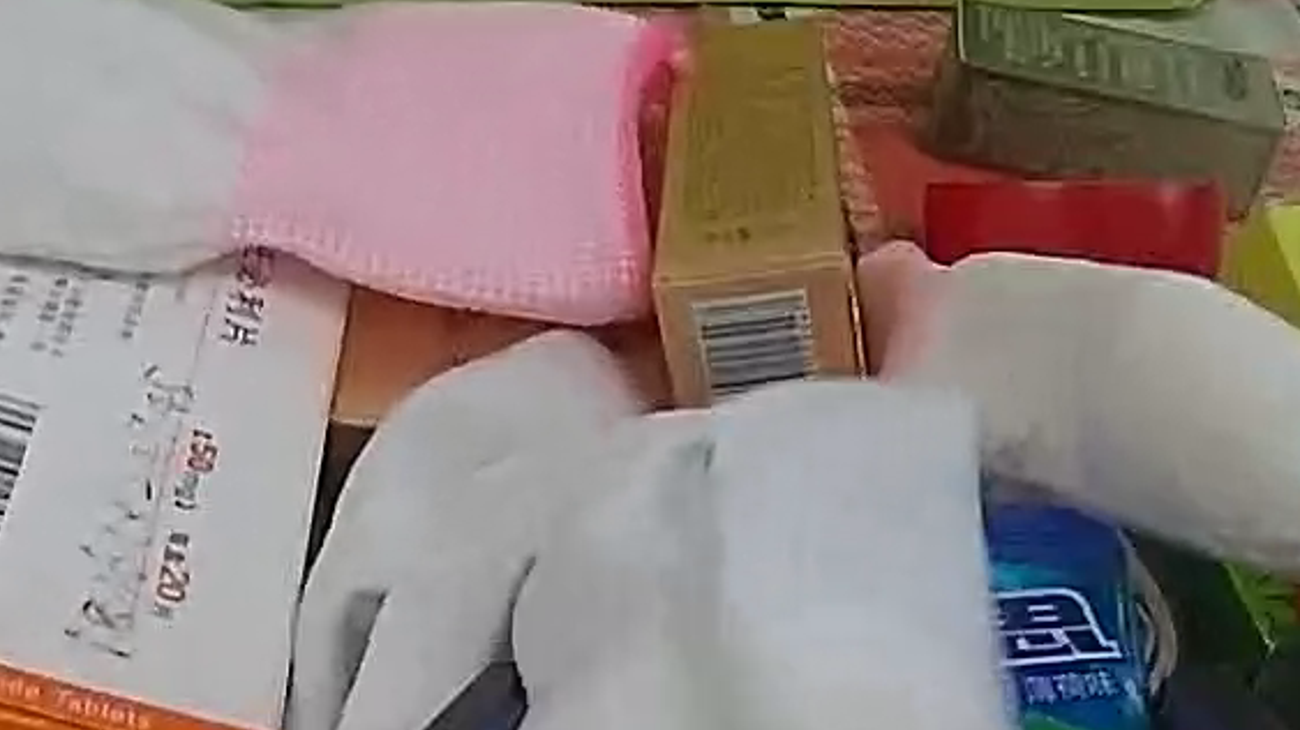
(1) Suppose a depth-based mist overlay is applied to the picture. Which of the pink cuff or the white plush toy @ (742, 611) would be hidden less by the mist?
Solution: the white plush toy
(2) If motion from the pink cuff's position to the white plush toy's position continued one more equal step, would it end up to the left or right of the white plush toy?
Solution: right
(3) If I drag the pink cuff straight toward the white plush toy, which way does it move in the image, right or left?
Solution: right
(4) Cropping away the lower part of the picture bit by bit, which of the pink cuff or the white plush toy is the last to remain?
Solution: the pink cuff
